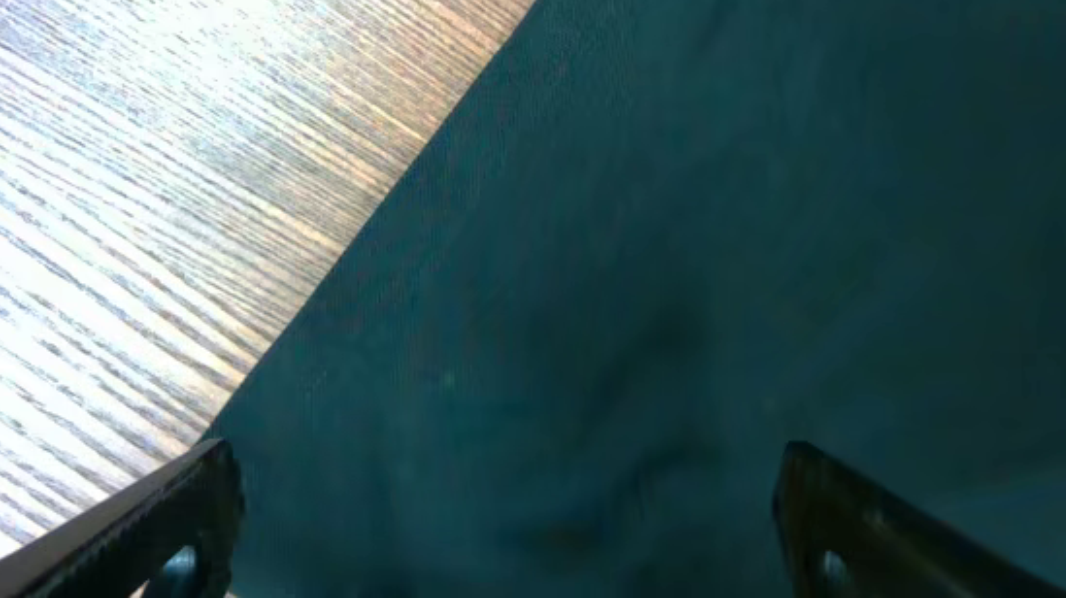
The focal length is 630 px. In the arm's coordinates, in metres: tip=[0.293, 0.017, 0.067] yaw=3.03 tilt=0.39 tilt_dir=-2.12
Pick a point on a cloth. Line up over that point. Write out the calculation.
Cloth: pixel (748, 230)
Going straight down, the gripper lands at: (461, 343)
Gap right in the picture ≈ 0.081 m
Gap up in the picture ≈ 0.030 m
Picture right, in the arm's axes = (cos(yaw), sin(yaw)) = (cos(3.03), sin(3.03)) = (-0.994, 0.111)
Picture up, in the arm's axes = (-sin(yaw), cos(yaw)) = (-0.111, -0.994)
Move = gap right × picture right + gap up × picture up = 0.081 × (-0.994, 0.111) + 0.030 × (-0.111, -0.994) = (-0.084, -0.021) m
Target = tip + move = (0.293, 0.017) + (-0.084, -0.021) = (0.209, -0.004) m
Distance to move = √((-0.084)² + (-0.021)²) = 0.087 m
Lined up already (within 0.02 m)? 0.087 ≥ 0.02, so no
